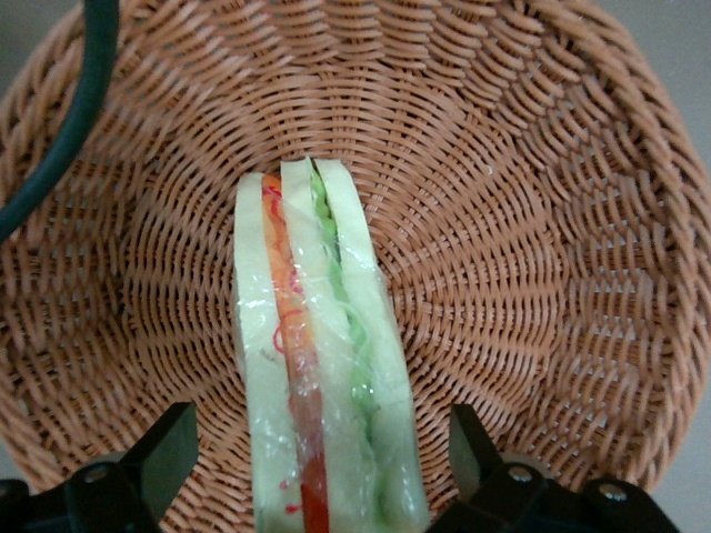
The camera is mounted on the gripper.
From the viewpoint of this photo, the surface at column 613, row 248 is 18.3 cm away.
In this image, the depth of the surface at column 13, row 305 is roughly 17.5 cm.
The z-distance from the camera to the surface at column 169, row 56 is 17.0 cm.
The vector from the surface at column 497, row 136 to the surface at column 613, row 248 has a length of 7.1 cm.
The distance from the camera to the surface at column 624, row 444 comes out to 17.7 cm.
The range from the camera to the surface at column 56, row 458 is 18.2 cm.
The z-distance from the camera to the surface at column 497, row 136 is 19.7 cm.
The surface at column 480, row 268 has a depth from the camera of 20.3 cm.
